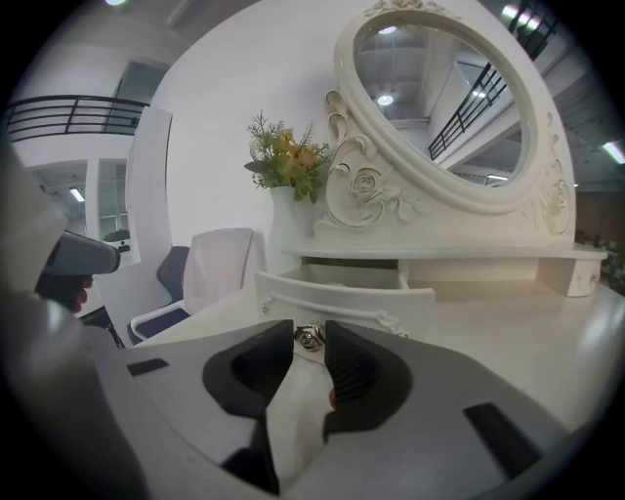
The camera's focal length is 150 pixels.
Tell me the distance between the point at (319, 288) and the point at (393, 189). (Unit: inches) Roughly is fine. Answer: 10 inches.
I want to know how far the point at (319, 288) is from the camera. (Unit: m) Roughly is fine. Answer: 0.11 meters.
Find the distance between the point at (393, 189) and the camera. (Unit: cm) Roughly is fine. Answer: 25 centimeters.
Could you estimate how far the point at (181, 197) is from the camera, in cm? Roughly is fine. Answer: 63 centimeters.
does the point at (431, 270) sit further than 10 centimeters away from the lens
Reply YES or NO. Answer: YES.
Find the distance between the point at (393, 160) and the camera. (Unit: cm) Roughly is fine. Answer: 23 centimeters.
